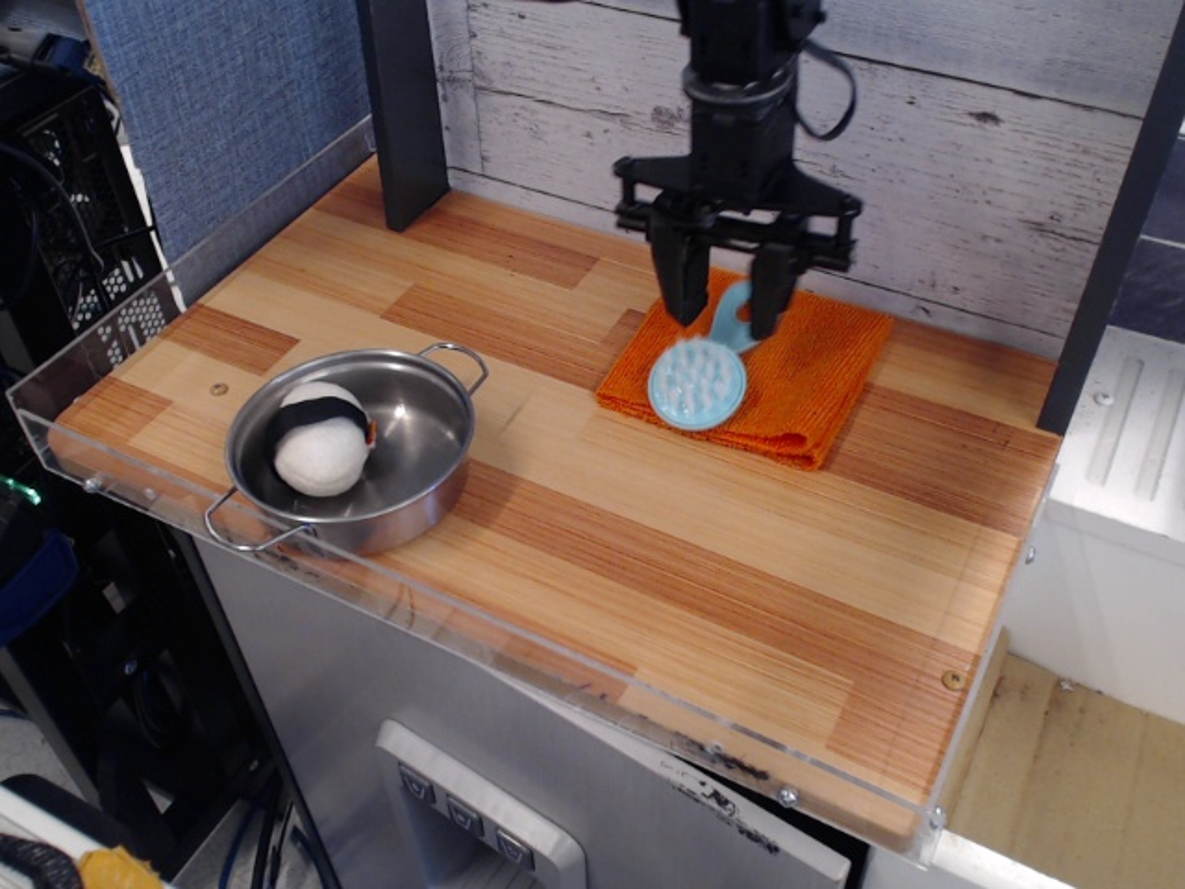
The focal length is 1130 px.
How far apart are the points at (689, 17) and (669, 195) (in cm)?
7.5
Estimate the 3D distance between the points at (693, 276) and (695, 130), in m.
0.075
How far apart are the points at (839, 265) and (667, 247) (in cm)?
7.1
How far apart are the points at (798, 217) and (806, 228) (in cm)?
0.7
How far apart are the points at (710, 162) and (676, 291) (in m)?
0.064
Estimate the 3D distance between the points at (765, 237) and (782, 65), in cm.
6.6
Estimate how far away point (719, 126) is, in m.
0.423
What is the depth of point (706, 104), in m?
0.409
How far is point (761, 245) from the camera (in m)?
0.447
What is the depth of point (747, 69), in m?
0.403
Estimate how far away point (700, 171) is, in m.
0.439
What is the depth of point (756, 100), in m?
0.405
